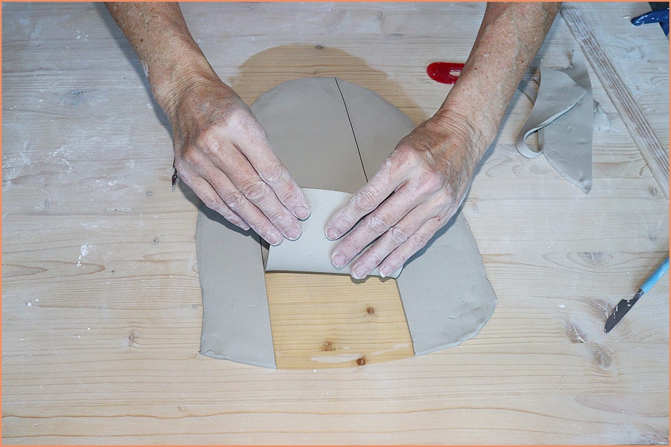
(1) Give your best guess for how wide the folded clay strip seen at (564, 122) is. Use a full sentence.
Solution: The physical width of the folded clay strip seen at (564, 122) comes out to 7.9 cm.
(2) Need depth of the folded clay strip seen at (564, 122) from the camera. Use a full sentence.
Solution: The estimated depth of the folded clay strip seen at (564, 122) from the camera is 76.4 cm.
